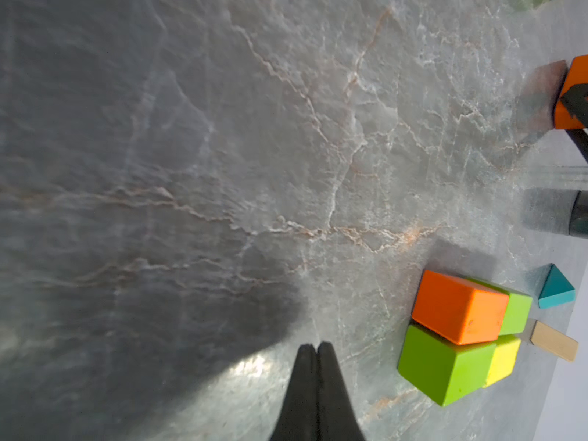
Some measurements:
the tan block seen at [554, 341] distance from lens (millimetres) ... 322
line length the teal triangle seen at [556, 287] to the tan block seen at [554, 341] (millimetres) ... 74
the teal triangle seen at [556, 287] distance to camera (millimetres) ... 311
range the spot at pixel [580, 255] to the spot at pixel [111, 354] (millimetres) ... 695
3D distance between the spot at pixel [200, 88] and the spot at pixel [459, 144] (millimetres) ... 151
